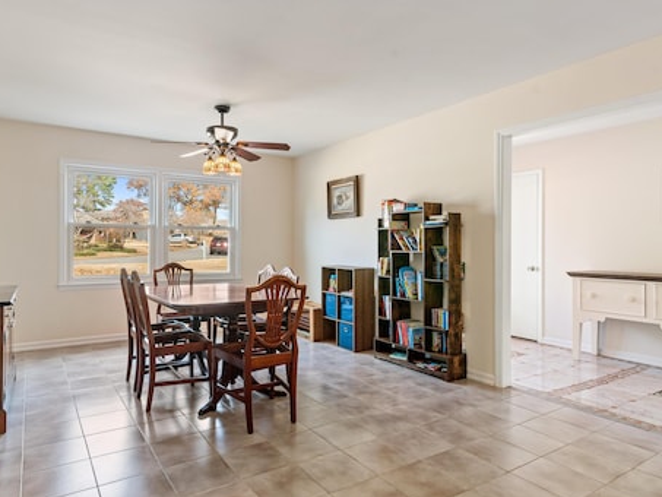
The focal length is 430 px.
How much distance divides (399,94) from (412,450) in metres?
2.88

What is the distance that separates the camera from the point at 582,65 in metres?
3.27

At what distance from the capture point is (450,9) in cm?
249

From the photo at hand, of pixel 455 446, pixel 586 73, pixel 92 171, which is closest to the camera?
pixel 455 446

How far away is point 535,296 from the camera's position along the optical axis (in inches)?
220

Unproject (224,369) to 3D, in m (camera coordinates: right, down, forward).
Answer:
(-0.89, 0.99, 3.43)

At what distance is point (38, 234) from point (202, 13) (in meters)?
3.53

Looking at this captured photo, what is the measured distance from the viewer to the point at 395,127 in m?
4.86

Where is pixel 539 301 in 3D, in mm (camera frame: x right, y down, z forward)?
(2541, 654, 5530)

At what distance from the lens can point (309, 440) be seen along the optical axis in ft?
8.67

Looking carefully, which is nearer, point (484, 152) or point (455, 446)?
point (455, 446)

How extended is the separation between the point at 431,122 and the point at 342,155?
4.89 feet

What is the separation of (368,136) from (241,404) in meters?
3.43

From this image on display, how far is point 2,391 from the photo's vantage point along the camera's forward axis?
2.54 meters

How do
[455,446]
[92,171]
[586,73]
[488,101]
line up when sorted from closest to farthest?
1. [455,446]
2. [586,73]
3. [488,101]
4. [92,171]

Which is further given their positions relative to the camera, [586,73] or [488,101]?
[488,101]

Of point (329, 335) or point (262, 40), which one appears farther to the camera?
point (329, 335)

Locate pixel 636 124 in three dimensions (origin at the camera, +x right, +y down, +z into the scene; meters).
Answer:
(3.13, -1.28, 4.72)

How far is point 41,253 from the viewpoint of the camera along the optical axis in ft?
14.8

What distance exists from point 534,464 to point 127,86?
12.9ft

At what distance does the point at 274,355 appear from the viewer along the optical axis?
294cm

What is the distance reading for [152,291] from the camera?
3.79 meters

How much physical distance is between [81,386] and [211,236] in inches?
108
